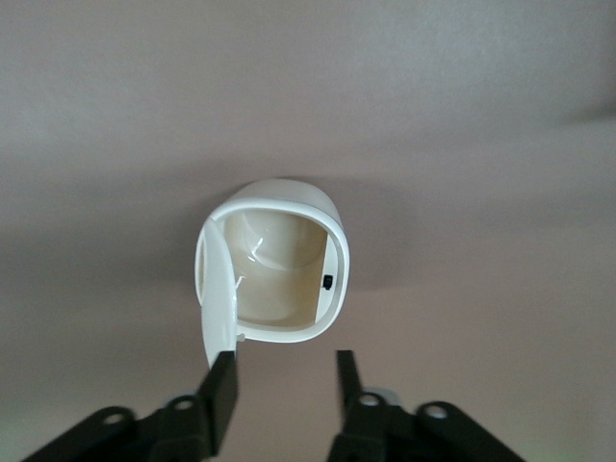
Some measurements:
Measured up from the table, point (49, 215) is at 0 cm.
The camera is 42 cm above the table.
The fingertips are 29 cm off the table.
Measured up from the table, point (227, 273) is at 14 cm.
